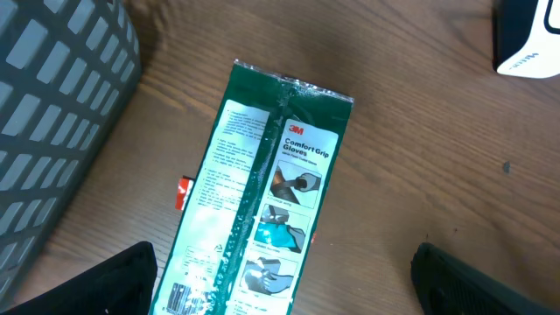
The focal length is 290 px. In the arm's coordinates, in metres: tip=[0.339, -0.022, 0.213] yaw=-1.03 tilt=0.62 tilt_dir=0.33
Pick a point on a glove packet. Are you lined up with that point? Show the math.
Glove packet: at (262, 201)
Going straight down, the gripper lands at: (252, 220)
Gap right in the picture ≈ 0.010 m
Gap up in the picture ≈ 0.020 m
Picture right, in the arm's axes = (cos(yaw), sin(yaw)) = (cos(-1.03), sin(-1.03)) = (0.515, -0.857)
Picture up, in the arm's axes = (-sin(yaw), cos(yaw)) = (0.857, 0.515)
Move = gap right * picture right + gap up * picture up = 0.010 * (0.515, -0.857) + 0.020 * (0.857, 0.515) = (0.022, 0.002) m
Target = tip + move = (0.339, -0.022) + (0.022, 0.002) = (0.361, -0.020) m
Length of the move = sqrt(0.022^2 + 0.002^2) = 0.022 m
Lined up (within 0.02 m)? 0.022 >= 0.02, so no
